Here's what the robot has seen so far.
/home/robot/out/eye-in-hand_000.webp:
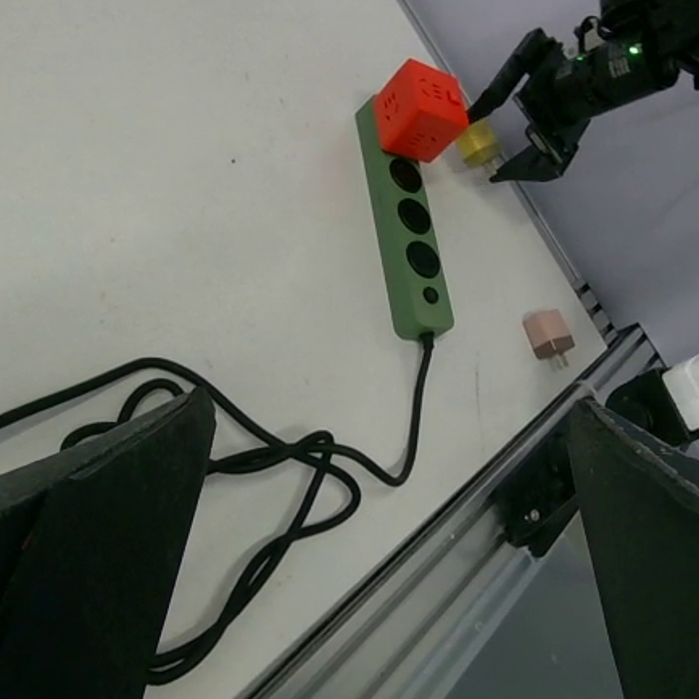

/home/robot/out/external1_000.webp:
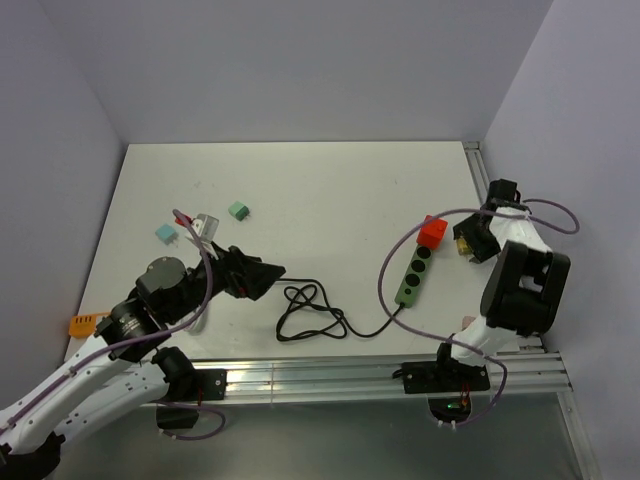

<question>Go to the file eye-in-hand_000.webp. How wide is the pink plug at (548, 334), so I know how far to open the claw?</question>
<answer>About 4.3 centimeters.</answer>
